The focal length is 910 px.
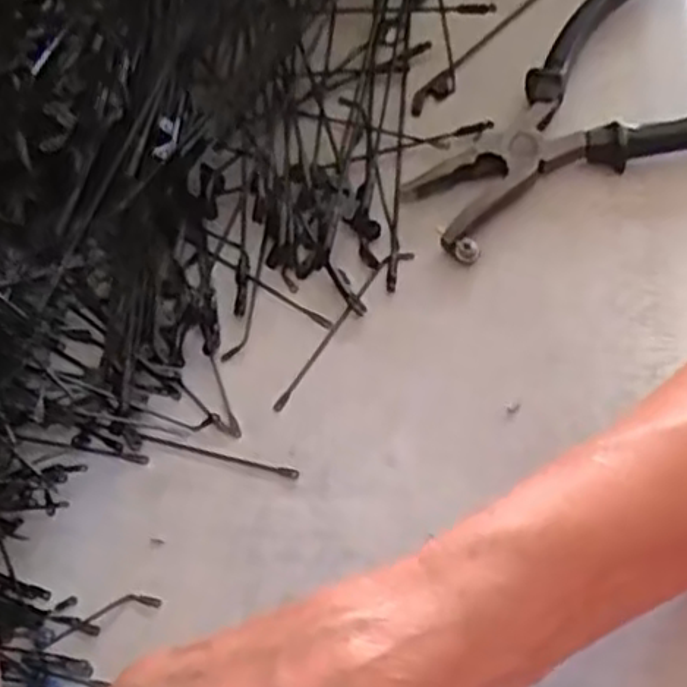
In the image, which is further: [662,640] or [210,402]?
[210,402]

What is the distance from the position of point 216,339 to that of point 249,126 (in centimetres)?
10.4

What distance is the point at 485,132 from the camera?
1.326 ft

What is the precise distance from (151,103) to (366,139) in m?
0.091

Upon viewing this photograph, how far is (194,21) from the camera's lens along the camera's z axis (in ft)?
1.372

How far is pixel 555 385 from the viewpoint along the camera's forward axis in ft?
1.116

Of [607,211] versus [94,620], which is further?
[607,211]

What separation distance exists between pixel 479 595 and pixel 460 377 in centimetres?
14.4

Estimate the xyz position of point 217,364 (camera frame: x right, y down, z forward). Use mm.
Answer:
(-49, 8, 360)

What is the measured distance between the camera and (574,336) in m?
0.351

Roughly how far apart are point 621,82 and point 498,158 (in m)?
0.078

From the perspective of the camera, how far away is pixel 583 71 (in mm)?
417

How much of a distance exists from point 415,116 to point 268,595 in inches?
8.81

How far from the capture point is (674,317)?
1.158ft

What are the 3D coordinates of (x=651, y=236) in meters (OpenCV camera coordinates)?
(0.126, -0.044, 0.372)

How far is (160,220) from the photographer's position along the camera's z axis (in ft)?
1.228

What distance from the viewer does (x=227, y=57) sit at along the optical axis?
42.3cm

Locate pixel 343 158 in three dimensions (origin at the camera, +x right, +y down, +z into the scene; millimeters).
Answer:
(0, -79, 402)

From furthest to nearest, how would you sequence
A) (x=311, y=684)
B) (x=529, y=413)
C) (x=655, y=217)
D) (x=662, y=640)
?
(x=655, y=217), (x=529, y=413), (x=662, y=640), (x=311, y=684)

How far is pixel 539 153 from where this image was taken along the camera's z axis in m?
0.383

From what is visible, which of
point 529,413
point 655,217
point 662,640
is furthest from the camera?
point 655,217

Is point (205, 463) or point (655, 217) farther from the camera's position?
point (655, 217)

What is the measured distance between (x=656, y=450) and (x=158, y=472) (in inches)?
7.24
